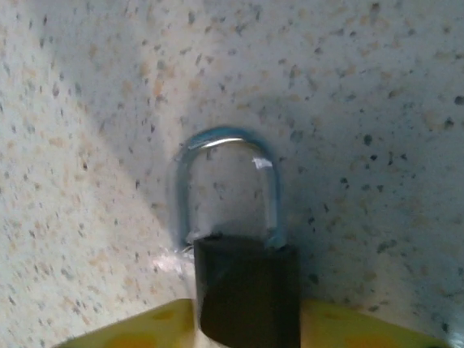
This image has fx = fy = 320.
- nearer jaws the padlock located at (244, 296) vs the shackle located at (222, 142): the padlock
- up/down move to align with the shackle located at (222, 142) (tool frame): 4.6 cm up
